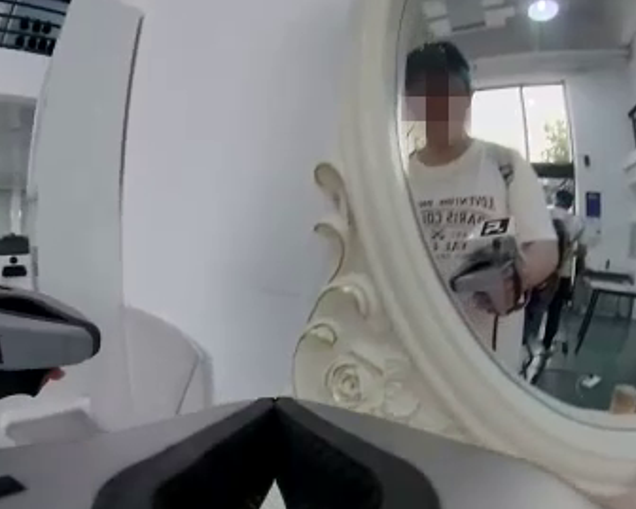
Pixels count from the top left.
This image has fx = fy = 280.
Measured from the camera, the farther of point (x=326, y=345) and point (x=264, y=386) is point (x=264, y=386).
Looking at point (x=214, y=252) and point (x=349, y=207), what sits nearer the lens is point (x=349, y=207).
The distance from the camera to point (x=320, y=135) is 36 centimeters.
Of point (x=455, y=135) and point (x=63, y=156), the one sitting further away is point (x=63, y=156).
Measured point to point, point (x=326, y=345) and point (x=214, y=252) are 29 centimeters apart.
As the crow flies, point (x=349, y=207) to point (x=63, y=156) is 87 centimeters.
